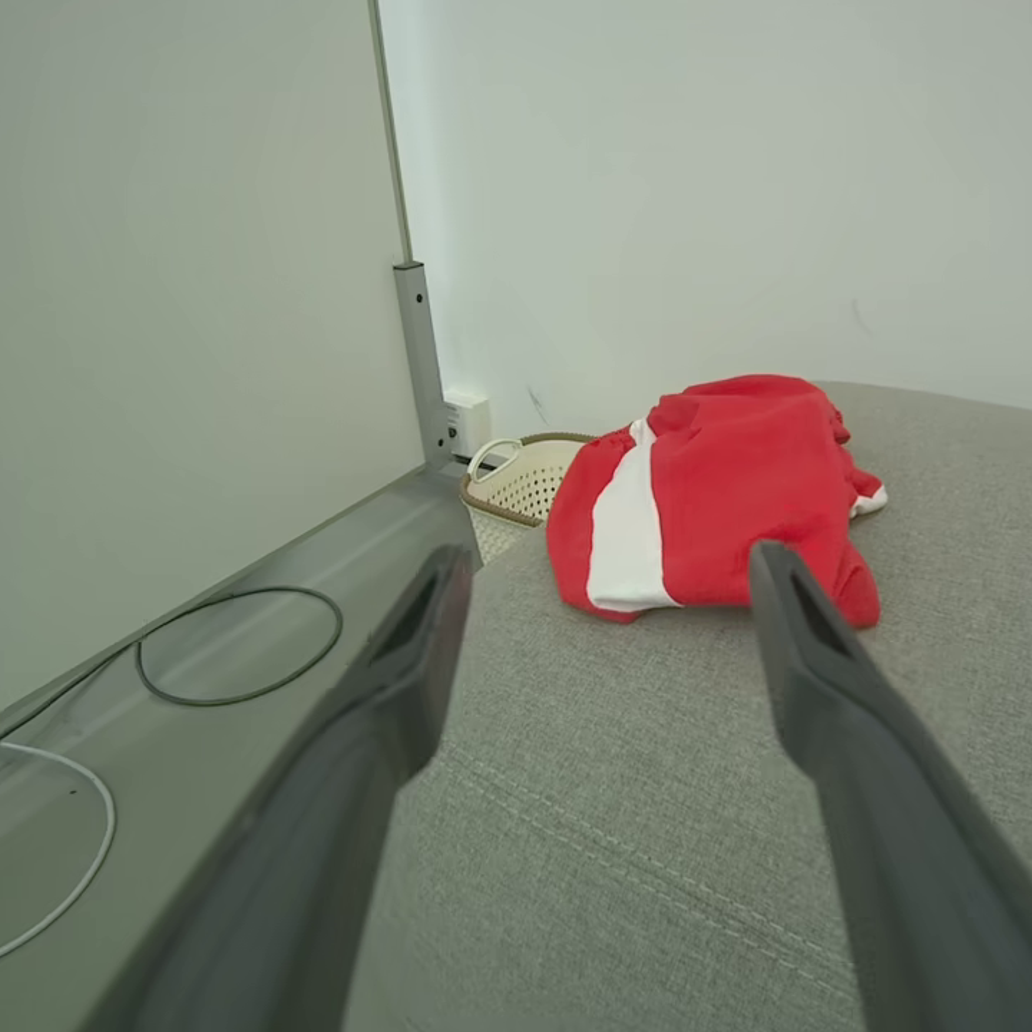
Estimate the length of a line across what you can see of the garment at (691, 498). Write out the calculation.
Physical size ~ 17.5 cm
Opposite edges: (557, 495), (885, 503)
Size in the image = sqrt((885 - 557)**2 + (503 - 495)**2) = 328 px
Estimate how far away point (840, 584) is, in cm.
27.6
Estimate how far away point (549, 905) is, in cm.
22.7
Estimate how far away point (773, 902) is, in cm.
21.6
